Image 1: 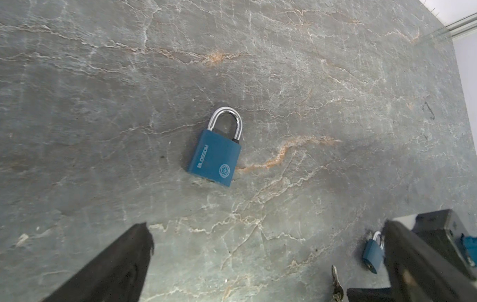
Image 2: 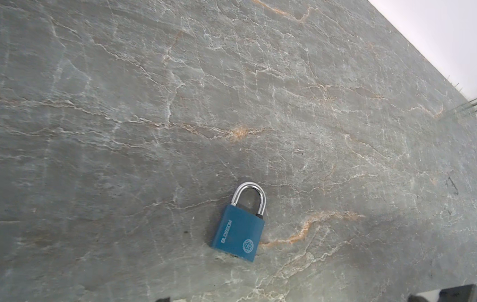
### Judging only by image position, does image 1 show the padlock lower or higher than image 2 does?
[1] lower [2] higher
[2]

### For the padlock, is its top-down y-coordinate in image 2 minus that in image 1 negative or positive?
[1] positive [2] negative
[1]

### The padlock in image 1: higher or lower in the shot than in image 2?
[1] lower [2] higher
[2]

